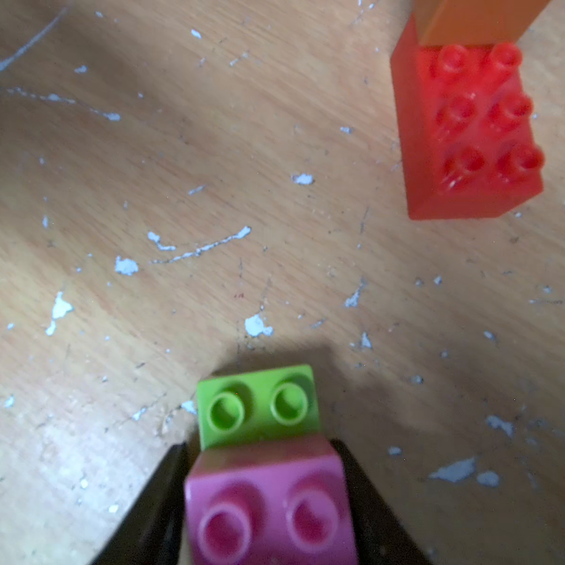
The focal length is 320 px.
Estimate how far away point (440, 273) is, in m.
0.107
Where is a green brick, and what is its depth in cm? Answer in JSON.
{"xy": [263, 405], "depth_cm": 8.2}
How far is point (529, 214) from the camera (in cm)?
11.0
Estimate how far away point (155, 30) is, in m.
0.128
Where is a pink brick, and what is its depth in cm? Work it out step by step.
Location: (266, 491)
Endpoints: (187, 520), (347, 497)
Apparent span = sqrt((347 - 187)^2 + (520 - 497)^2) = 162 px
True span: about 3.4 cm
Depth = focal length * true span / apparent span = 320 * 3.4 / 162 = 6.7 cm
